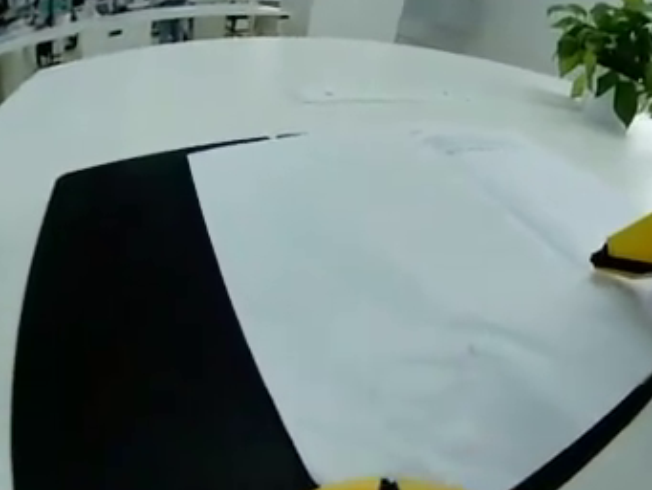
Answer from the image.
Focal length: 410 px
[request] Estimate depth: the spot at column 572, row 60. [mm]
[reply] 742mm.
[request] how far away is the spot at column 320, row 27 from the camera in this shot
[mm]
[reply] 2531mm.
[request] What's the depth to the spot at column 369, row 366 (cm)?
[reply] 15.2cm.
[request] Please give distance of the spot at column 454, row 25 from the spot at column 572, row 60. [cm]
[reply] 258.2cm.
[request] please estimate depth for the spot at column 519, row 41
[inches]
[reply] 94.9in.
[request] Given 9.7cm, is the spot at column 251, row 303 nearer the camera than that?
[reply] No.
